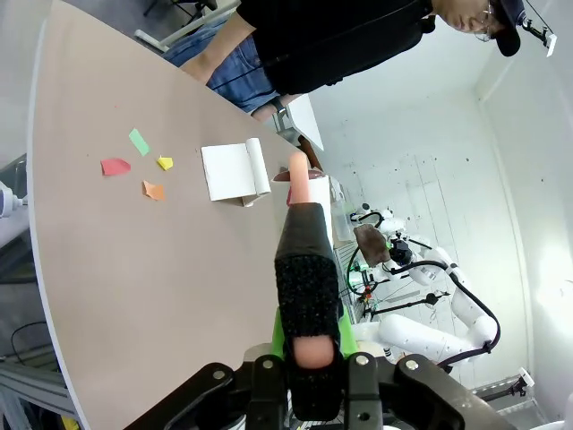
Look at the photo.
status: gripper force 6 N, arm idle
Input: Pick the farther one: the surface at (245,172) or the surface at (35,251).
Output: surface at (245,172)
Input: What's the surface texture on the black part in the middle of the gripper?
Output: Rough and speckled
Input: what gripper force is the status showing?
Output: The status shows a gripper force of 6 N.
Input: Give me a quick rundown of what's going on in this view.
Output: The camera looks over a tan tabletop with a few small colored scraps and an open white pad on it, with black gripper parts in the foreground. A person in a dark top, jeans and a cap is by the table. White robot arms with black cables are in the background against a pale wall.
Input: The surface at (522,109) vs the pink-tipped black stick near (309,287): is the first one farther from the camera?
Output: yes
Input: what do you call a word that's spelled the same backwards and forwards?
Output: It's called a palindrome.
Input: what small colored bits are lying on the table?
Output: Green, yellow, red and orange scraps
